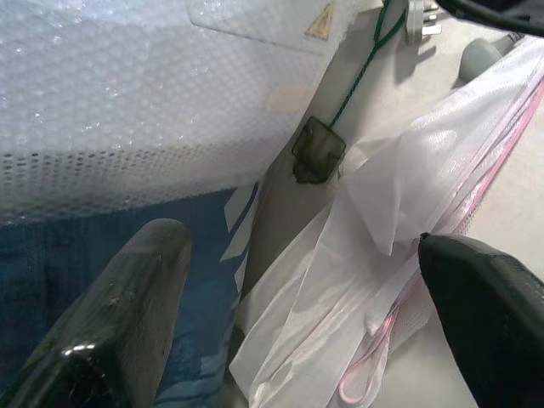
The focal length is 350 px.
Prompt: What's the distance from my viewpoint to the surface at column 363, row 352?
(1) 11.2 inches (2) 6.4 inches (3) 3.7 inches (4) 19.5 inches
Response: 4

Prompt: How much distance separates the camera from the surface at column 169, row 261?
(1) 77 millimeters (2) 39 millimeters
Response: 1

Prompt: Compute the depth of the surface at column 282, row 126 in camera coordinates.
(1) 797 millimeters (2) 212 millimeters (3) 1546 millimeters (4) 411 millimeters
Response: 4

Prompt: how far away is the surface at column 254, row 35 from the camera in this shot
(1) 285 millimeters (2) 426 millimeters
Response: 1

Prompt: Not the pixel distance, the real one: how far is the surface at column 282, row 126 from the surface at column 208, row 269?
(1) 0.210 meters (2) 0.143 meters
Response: 1

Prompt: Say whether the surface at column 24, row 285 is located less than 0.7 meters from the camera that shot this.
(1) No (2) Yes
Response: 2

